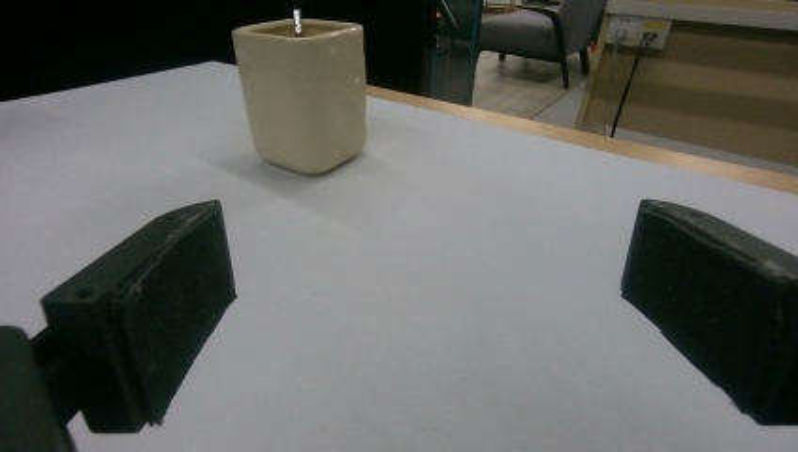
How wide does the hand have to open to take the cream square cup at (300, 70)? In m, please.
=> 0.094 m.
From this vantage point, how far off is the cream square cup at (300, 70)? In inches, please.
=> 11.4 in.
